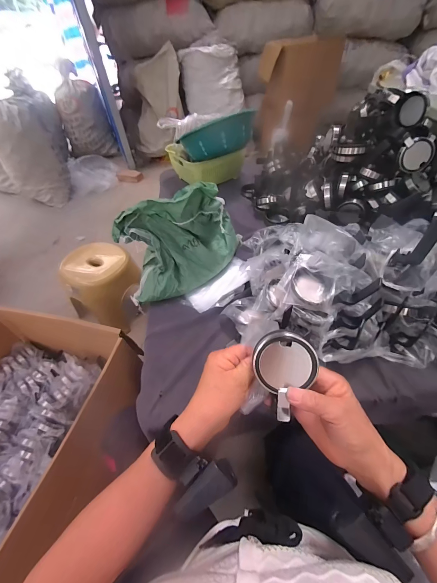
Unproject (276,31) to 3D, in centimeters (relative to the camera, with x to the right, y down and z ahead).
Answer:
(43.6, -195.0, 200.5)

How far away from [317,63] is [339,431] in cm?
209.4

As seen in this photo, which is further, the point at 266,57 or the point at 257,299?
the point at 266,57

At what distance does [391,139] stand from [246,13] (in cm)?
221.7

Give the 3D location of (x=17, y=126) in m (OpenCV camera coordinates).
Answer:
(-1.275, -1.039, 1.644)

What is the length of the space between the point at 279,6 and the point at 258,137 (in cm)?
90.0

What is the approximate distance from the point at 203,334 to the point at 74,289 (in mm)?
758

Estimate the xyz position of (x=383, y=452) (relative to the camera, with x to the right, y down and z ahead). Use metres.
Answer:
(0.163, 0.160, 0.267)

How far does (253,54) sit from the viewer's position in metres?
2.051

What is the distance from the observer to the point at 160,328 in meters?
0.534

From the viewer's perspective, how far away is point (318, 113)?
1.826 metres

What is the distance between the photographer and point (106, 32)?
203.4 cm

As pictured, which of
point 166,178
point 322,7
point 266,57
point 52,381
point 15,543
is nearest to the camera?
point 15,543

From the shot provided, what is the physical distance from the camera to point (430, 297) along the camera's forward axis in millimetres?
430

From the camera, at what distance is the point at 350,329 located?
0.434 metres

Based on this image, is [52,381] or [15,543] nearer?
[15,543]

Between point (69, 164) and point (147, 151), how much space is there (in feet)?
2.136

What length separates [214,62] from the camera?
1814 millimetres

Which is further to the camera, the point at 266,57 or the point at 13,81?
the point at 13,81

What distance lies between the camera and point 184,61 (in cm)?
189.0

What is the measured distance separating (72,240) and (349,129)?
5.178 ft

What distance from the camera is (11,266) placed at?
4.794 feet

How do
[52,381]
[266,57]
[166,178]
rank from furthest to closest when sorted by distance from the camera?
1. [266,57]
2. [166,178]
3. [52,381]
